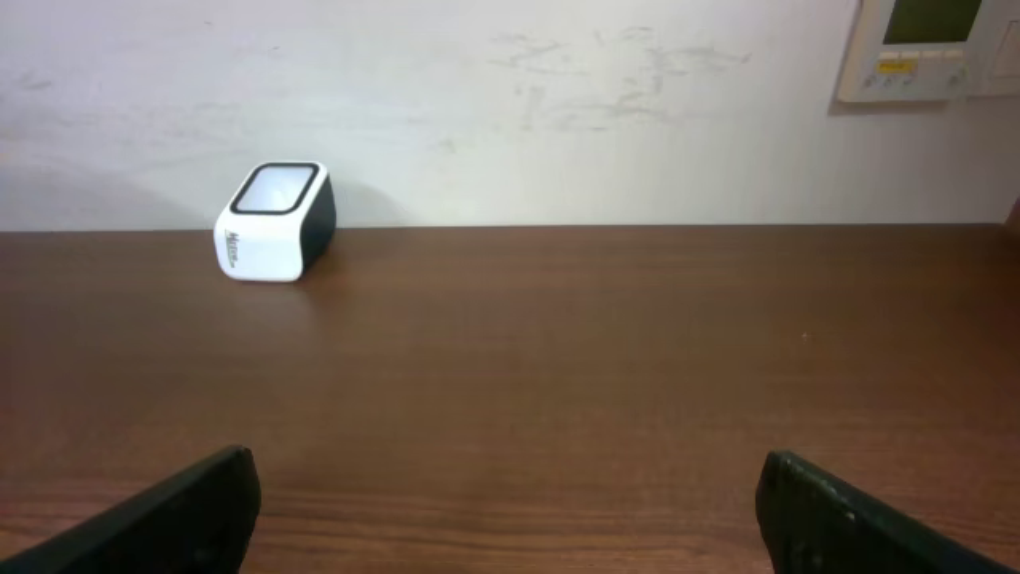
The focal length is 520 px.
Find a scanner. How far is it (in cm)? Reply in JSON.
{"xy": [274, 220], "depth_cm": 49.8}
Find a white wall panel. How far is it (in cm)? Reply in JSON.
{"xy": [933, 48], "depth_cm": 53.0}
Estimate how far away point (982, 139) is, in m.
0.579
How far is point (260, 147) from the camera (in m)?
0.600
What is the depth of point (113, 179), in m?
0.623
